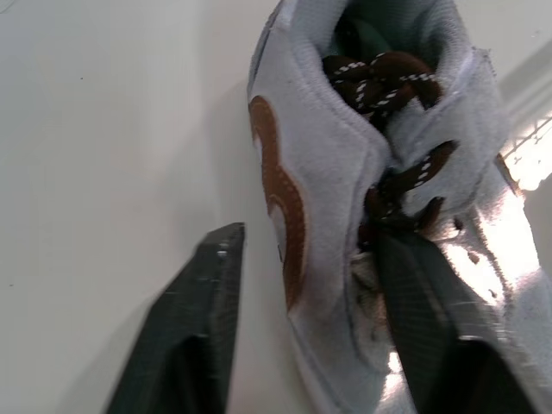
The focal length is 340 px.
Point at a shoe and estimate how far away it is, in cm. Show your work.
Pixel: (378, 120)
Edge pixels: (273, 221), (508, 175)
Size in the image = sqrt((508 - 273)**2 + (221 - 175)**2) = 239 px
Actual size ~ 6.3 cm
Depth = focal length * actual size / size in the image = 340 * 6.3 / 239 = 9.0 cm
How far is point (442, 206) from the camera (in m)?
0.082
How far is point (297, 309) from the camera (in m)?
0.091
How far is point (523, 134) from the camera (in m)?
0.131
